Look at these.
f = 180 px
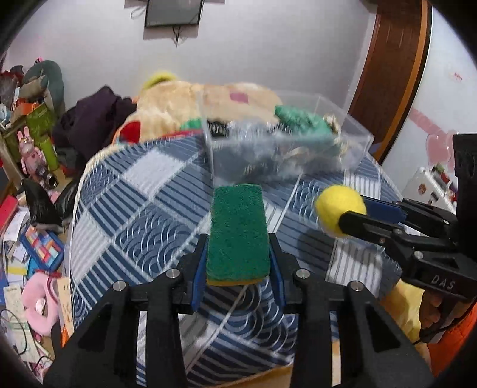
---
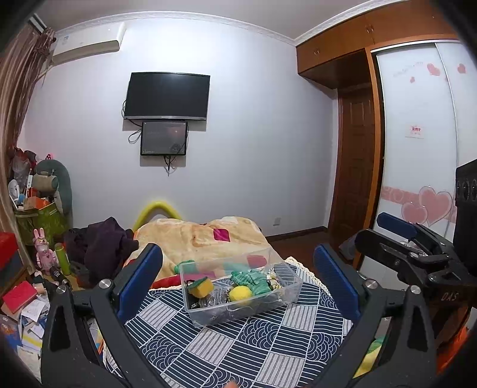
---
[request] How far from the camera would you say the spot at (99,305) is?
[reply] 5 cm.
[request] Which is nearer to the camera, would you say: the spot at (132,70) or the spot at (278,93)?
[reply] The spot at (132,70).
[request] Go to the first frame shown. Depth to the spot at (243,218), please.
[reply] 11 cm.
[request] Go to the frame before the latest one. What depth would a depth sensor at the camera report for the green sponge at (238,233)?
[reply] 10 cm.
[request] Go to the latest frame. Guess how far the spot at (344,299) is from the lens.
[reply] 7 cm.
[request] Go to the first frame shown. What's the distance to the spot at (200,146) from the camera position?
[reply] 28 cm.
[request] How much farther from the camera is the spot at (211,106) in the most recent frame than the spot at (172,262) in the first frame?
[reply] 137 cm.
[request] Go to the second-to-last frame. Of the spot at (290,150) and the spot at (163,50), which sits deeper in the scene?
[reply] The spot at (163,50).
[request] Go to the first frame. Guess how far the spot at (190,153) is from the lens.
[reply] 27 cm.
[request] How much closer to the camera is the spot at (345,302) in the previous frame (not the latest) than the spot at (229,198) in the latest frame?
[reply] 174 cm.
